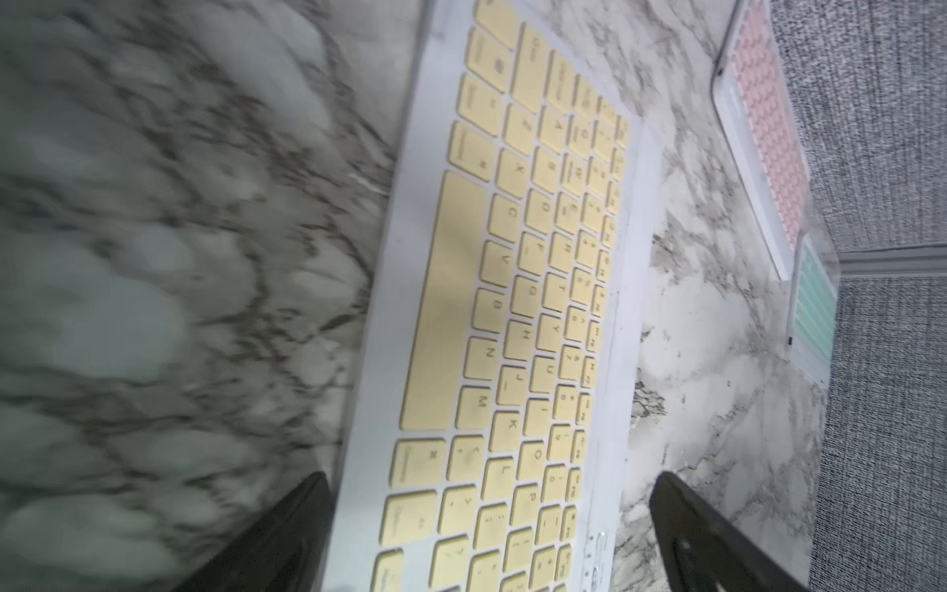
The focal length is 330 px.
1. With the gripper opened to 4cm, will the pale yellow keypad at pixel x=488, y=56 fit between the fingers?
yes
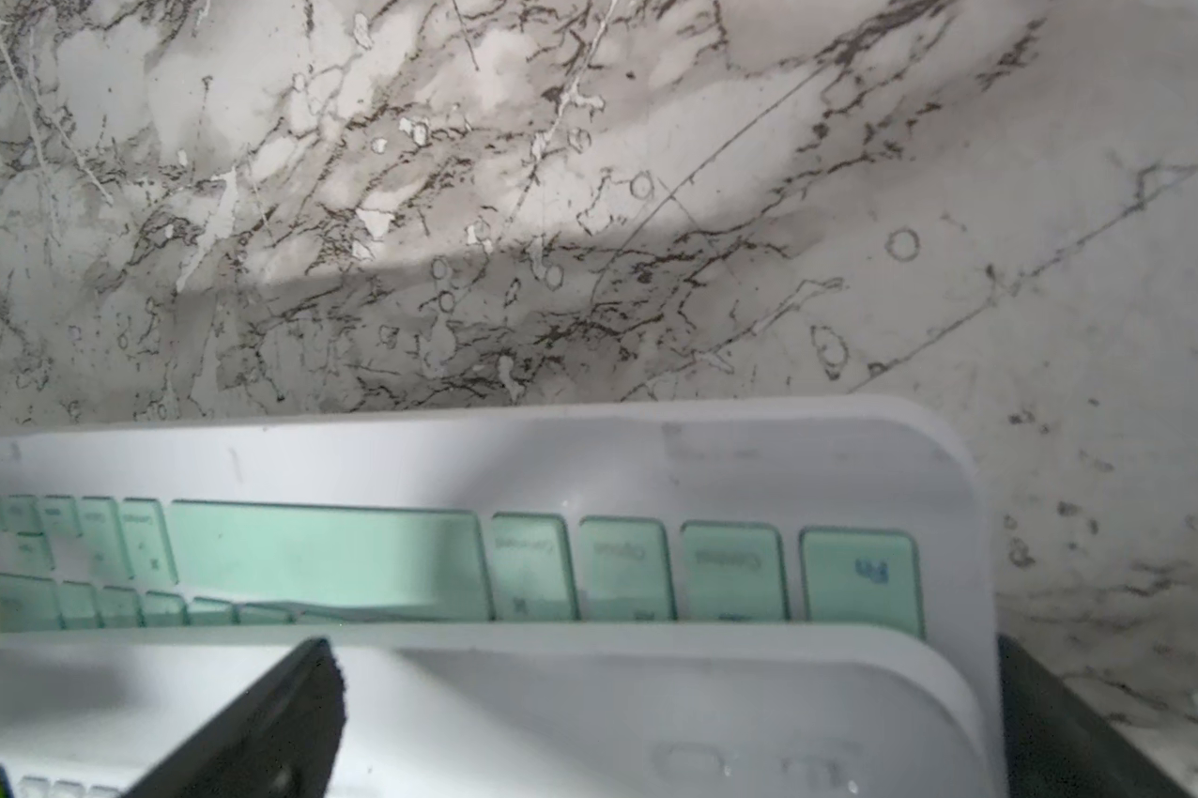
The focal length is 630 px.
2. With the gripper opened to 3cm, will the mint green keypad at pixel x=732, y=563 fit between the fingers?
yes
